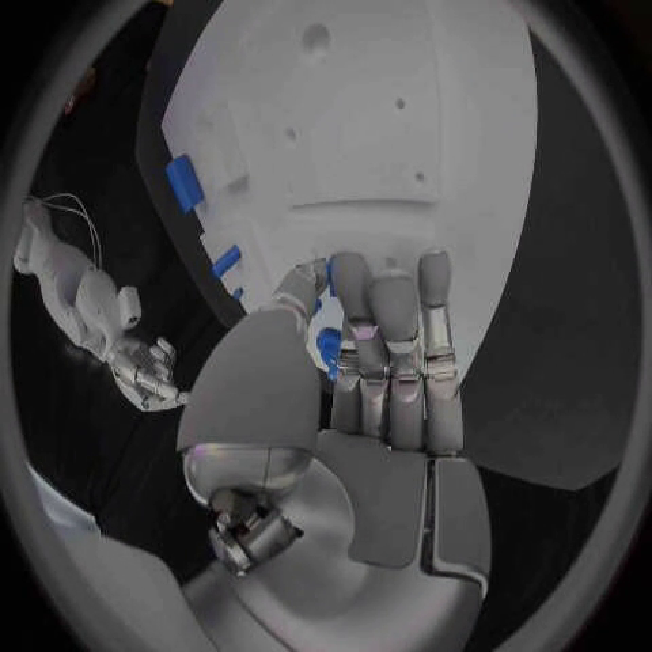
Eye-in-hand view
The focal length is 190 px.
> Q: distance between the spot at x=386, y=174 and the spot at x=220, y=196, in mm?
181
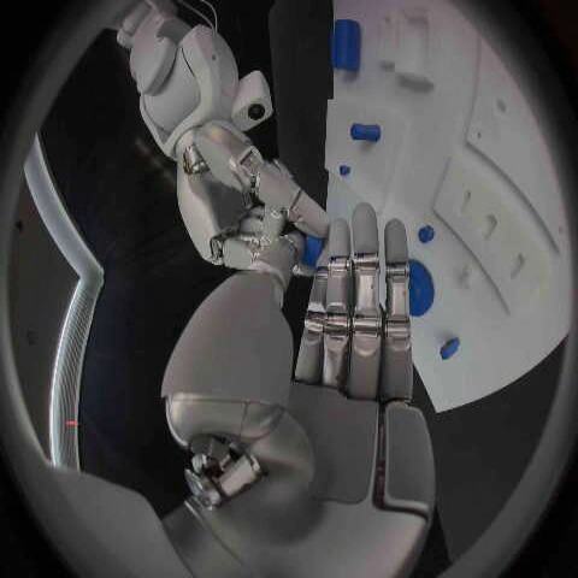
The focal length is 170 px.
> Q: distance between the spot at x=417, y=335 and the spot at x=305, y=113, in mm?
393
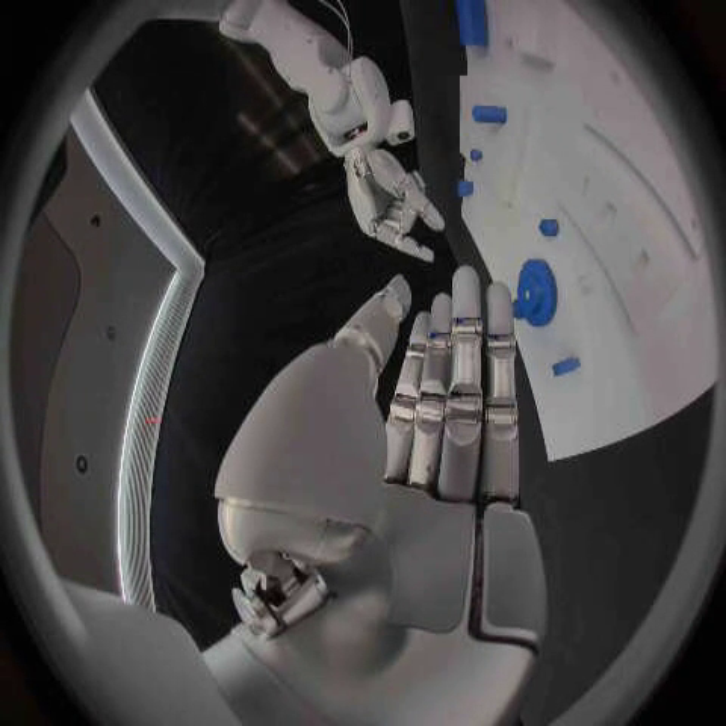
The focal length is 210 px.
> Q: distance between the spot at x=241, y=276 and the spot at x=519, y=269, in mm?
1342
